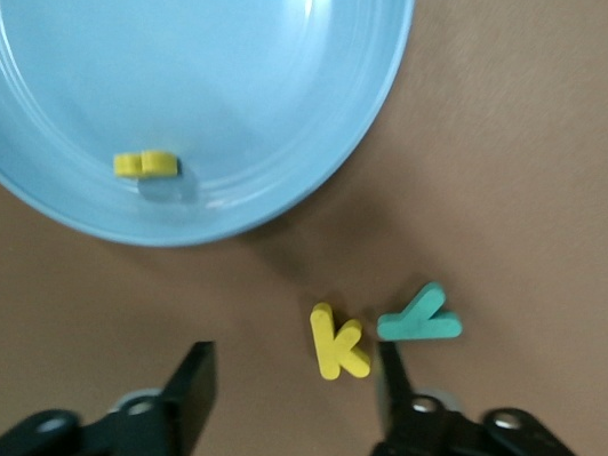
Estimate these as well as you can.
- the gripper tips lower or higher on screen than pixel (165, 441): Higher.
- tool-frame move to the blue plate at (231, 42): 0.026m left, 0.122m up and 0.025m forward.
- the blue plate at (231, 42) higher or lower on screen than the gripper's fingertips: Higher.
